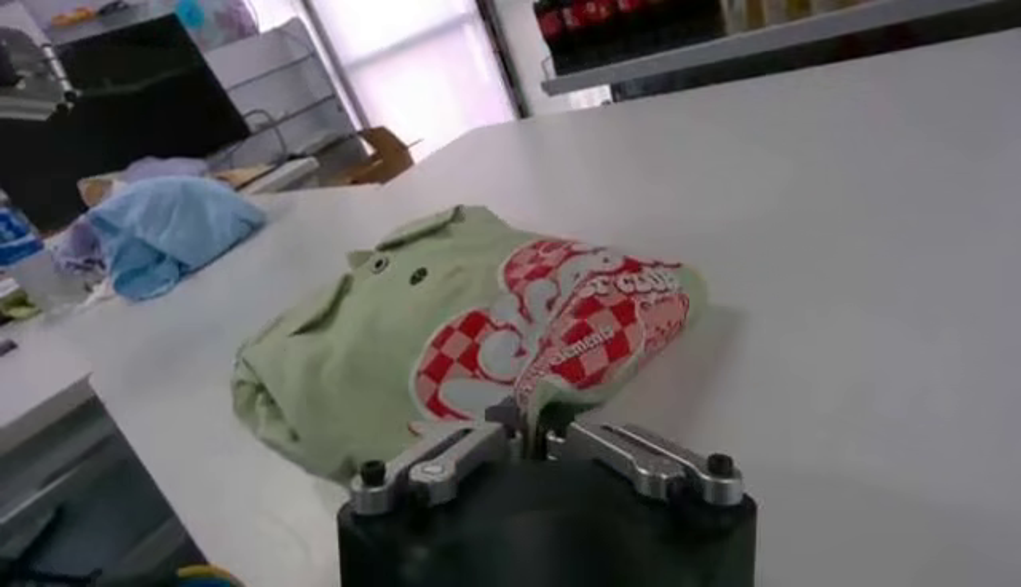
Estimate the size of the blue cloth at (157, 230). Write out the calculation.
Actual size ≈ 19.0 cm
Opposite edges: (107, 265), (223, 186)
Apparent size = √((223 − 107)² + (265 − 186)²) = 140 px
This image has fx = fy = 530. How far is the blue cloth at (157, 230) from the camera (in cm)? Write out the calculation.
Depth = focal length × actual size ÷ apparent size = 530 × 19.0 ÷ 140 = 71.9 cm
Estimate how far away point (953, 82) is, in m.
0.373
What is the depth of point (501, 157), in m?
0.642
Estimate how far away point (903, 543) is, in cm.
16.0
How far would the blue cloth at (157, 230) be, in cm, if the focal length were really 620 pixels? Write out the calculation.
Depth = focal length × actual size ÷ apparent size = 620 × 19.0 ÷ 140 = 84.1 cm
